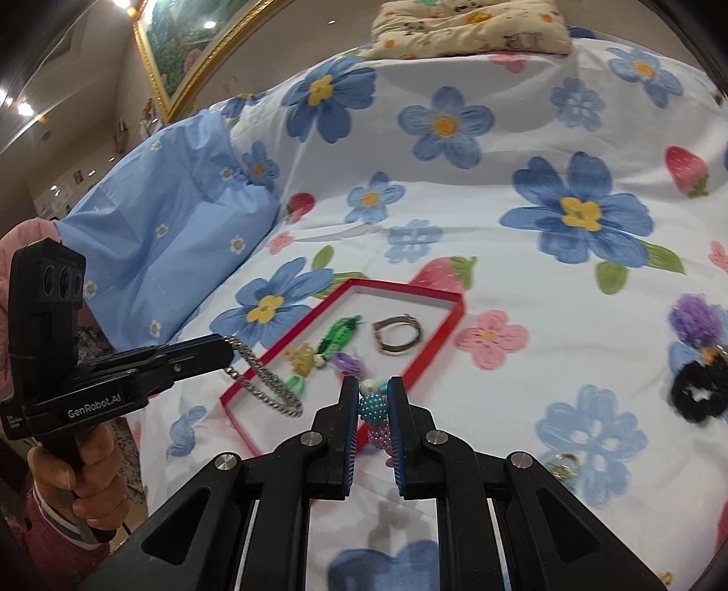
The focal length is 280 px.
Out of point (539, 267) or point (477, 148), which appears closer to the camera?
point (539, 267)

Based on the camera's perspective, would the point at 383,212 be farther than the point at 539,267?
Yes

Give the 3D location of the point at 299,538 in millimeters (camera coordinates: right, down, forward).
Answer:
(-15, 48, 44)

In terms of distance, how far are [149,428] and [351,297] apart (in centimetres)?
43.4

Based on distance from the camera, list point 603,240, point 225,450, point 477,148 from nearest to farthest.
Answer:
point 225,450
point 603,240
point 477,148

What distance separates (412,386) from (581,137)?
50.7 cm

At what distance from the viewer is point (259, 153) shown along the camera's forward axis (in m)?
0.674

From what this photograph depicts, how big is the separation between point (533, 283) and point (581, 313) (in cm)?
7.7

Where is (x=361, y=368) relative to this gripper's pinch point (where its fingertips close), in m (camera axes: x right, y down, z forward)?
(-0.011, 0.026, 0.181)

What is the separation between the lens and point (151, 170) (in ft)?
1.964

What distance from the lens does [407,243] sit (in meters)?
0.490

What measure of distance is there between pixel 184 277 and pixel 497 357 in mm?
698

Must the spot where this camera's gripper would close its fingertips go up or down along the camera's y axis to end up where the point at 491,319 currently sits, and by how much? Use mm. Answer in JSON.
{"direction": "up", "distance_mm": 27}

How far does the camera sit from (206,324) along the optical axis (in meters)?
0.546

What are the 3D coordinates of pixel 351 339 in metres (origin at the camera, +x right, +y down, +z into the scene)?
(-0.024, 0.037, 0.374)

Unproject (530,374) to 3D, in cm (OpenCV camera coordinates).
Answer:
(15.3, 6.0, 23.1)

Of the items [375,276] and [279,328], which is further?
[375,276]

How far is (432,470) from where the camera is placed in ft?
0.224

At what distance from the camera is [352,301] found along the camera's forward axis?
1.433 ft

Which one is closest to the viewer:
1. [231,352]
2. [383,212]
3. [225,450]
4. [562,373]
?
[231,352]

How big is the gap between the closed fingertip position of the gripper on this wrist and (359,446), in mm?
136

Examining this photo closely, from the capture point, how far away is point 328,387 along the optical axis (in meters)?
0.323

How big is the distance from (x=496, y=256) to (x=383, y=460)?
0.988 feet

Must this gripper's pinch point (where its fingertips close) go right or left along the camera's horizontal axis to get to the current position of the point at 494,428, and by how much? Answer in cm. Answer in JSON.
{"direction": "right", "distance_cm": 10.6}

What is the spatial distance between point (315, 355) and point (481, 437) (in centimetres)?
22.7

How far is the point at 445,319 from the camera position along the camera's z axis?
11.66 inches

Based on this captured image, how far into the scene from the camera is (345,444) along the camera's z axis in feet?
0.256
